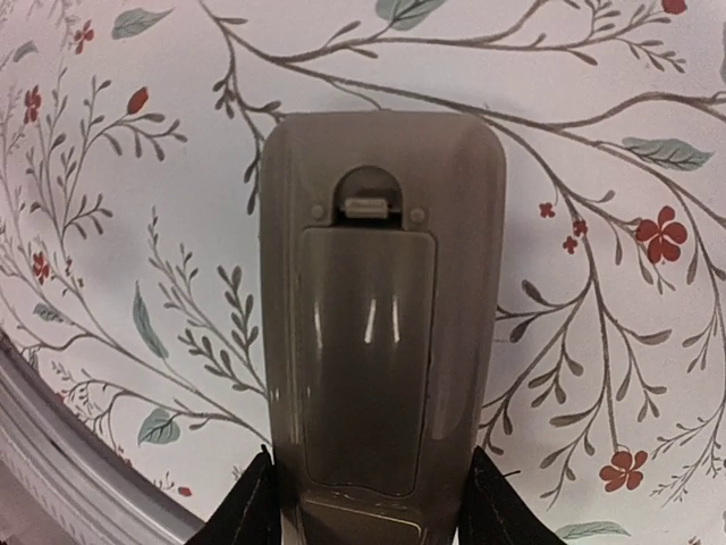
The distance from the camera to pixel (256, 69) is 9.6 centimetres.
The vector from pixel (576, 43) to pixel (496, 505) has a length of 10.9 centimetres.
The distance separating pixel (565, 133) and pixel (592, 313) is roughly 4.6 centimetres.
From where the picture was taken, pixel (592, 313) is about 8.8 centimetres away.
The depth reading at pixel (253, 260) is 10.7 centimetres.
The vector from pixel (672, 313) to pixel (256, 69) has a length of 13.4 centimetres.
